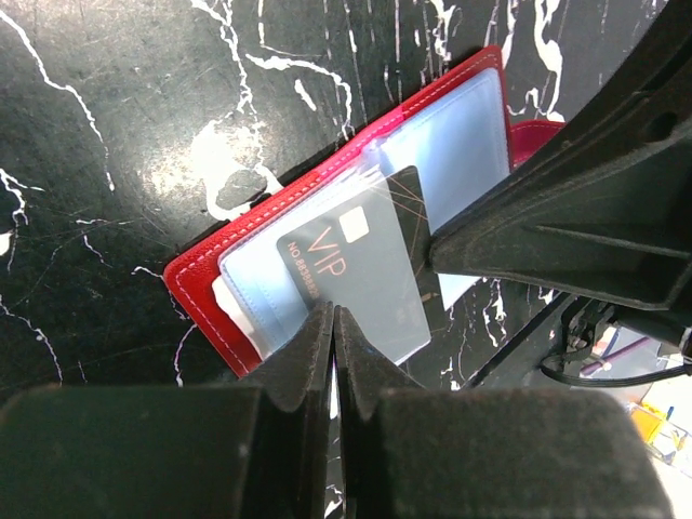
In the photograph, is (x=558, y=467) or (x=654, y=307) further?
(x=654, y=307)

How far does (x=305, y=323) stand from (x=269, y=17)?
0.283 ft

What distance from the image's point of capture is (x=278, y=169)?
13.5cm

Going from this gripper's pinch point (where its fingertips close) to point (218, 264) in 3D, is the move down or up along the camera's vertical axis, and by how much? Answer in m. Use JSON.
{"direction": "up", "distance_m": 0.018}

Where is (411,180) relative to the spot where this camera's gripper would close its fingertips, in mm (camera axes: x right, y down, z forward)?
(28, -47, 1)

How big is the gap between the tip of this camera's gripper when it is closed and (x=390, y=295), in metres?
0.03

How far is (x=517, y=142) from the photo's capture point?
0.20 m

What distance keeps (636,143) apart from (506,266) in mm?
57

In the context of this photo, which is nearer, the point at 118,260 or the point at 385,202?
the point at 118,260

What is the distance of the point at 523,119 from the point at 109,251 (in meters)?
0.20

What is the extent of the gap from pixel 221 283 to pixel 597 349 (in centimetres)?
42.1

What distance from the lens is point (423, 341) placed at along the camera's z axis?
0.19 meters

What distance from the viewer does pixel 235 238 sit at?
0.13 meters

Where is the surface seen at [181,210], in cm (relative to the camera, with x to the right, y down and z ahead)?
(-4.5, -1.5, 12.0)

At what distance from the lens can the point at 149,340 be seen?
12.8cm

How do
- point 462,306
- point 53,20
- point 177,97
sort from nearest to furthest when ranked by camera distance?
point 53,20, point 177,97, point 462,306

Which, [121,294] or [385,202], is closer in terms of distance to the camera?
[121,294]

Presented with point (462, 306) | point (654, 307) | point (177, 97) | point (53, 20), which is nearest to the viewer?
point (53, 20)

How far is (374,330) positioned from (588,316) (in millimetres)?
276

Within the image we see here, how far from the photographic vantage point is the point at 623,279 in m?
0.15

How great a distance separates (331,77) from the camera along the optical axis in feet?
0.45

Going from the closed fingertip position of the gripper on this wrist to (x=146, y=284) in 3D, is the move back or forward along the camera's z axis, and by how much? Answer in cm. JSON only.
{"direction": "back", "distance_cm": 2.8}

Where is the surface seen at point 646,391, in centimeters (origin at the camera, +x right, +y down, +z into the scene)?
(51.3, 21.5, 69.6)

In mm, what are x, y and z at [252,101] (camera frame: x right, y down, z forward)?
(-25, -47, 122)

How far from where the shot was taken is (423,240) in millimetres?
162

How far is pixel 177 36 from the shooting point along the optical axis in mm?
105

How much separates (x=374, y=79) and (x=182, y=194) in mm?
77
